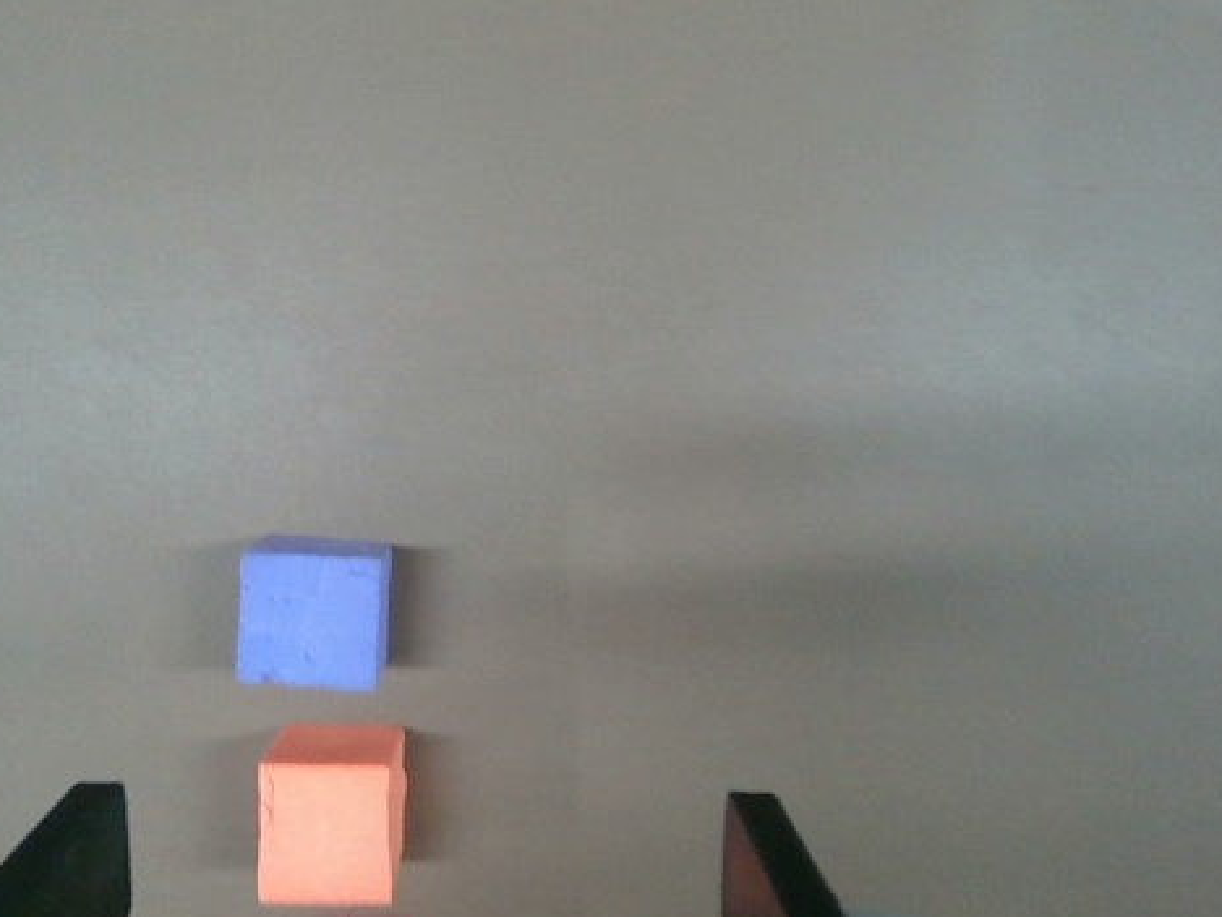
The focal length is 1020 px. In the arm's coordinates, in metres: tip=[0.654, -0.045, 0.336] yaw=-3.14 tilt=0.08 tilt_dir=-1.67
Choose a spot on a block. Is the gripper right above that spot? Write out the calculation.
Block: pixel (330, 779)
Spot straight below the gripper: (467, 585)
Error right in the image ≈ -0.061 m
Error up in the image ≈ -0.078 m
Image right, in the arm's axes = (cos(yaw), sin(yaw)) = (cos(-3.14), sin(-3.14)) = (-1.000, -0.002)
Image up, in the arm's axes = (-sin(yaw), cos(yaw)) = (0.002, -1.000)
Move = error right × image right + error up × image up = -0.061 × (-1.000, -0.002) + (-0.078) × (0.002, -1.000) = (0.061, 0.078) m
Goal = tip + move = (0.654, -0.045) + (0.061, 0.078) = (0.715, 0.033) m
Length of the move = √(0.061² + 0.078²) = 0.099 m
Lined up (within 0.02 m)? 0.099 ≥ 0.02, so no
